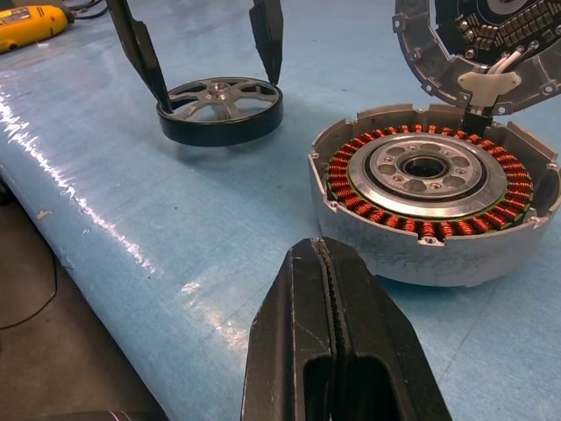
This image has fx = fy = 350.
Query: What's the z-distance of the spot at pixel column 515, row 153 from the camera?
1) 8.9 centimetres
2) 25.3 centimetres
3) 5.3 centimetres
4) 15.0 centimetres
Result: 4
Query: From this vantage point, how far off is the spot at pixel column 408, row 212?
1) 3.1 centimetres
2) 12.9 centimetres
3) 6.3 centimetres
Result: 2
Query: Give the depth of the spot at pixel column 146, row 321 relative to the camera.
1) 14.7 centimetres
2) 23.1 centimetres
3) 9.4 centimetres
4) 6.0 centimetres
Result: 1
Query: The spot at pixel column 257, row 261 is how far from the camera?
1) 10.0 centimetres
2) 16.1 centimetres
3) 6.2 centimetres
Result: 2
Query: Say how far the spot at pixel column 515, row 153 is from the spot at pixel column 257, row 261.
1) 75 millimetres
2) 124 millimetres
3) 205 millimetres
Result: 2
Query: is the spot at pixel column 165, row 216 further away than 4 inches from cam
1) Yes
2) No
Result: 1
